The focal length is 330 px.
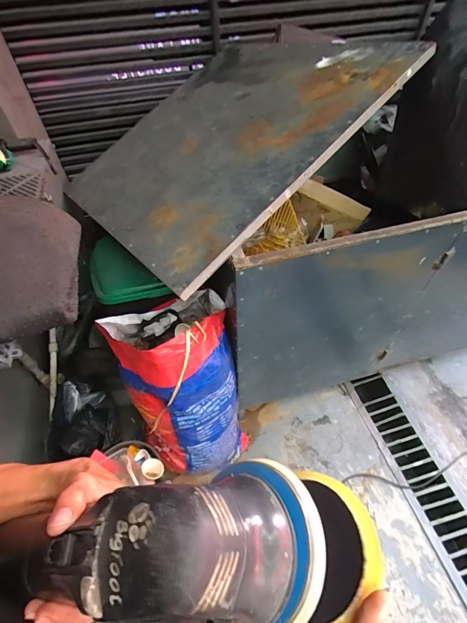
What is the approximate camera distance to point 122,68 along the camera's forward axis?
1581 millimetres

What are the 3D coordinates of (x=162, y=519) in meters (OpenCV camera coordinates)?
(-0.042, 0.124, 0.197)

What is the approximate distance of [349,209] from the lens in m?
1.260

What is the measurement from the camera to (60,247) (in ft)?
2.217

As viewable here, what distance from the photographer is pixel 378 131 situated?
1.564m

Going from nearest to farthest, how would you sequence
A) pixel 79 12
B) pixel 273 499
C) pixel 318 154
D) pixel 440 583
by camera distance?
1. pixel 273 499
2. pixel 318 154
3. pixel 440 583
4. pixel 79 12

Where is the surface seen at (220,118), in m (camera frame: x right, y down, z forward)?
(-0.046, -0.664, 1.133)

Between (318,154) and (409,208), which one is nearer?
(318,154)

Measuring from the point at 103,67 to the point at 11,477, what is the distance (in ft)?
6.055

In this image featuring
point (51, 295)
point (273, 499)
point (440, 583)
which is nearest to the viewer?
point (273, 499)

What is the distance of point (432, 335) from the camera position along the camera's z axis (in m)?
1.454

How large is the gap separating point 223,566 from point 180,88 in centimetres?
181.2

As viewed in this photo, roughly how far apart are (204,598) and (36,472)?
243mm

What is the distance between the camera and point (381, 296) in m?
1.086

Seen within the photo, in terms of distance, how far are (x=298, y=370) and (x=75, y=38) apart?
68.04 inches

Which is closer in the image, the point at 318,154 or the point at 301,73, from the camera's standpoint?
the point at 318,154

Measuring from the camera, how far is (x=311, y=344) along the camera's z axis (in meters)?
1.194

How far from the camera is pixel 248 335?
1026 mm

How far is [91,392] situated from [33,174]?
879mm

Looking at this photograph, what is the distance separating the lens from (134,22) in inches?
55.60

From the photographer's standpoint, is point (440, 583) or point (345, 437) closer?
point (440, 583)

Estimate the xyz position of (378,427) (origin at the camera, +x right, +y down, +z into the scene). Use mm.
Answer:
(712, 571, 1620)

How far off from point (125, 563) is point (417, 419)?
1.737 m
